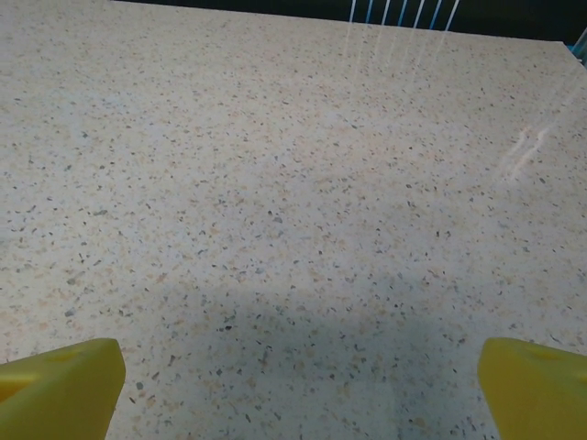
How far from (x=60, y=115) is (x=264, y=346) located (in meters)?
0.225

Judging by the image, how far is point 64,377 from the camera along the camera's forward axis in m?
0.073

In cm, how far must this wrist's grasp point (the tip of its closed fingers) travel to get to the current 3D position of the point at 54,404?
5.4

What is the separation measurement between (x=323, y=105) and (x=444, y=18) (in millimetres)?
232

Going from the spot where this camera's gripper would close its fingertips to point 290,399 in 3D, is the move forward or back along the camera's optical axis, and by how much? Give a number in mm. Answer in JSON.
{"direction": "forward", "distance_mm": 59}

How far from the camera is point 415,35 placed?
37.6cm

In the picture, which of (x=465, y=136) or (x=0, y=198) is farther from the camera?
(x=465, y=136)

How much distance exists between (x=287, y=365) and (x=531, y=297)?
0.135m

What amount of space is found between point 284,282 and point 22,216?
152mm

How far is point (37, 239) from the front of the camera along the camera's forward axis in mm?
190

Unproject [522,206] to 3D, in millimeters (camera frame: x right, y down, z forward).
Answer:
(148, -11, 232)

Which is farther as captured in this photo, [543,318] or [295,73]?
[295,73]

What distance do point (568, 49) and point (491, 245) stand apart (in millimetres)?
319

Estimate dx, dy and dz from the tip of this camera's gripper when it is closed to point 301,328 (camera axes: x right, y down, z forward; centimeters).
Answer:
(0.2, 1.5, 7.8)

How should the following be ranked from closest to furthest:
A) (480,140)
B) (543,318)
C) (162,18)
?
(543,318) → (480,140) → (162,18)

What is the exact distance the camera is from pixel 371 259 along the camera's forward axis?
0.198 metres

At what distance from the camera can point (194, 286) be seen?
180 millimetres

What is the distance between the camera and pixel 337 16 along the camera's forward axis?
0.403m

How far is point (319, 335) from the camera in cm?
17.0

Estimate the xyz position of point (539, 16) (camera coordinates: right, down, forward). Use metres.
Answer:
(0.272, -0.231, 0.395)

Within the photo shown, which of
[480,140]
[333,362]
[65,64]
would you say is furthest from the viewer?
[65,64]

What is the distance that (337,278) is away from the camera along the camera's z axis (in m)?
0.189

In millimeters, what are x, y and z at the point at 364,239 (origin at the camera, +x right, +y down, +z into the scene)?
(40, 9, 206)

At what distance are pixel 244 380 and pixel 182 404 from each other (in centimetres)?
2.7

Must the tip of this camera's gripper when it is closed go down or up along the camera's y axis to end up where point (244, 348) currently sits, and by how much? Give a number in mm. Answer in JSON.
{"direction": "down", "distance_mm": 22}

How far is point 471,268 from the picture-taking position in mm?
199

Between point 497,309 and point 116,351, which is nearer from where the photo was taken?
point 116,351
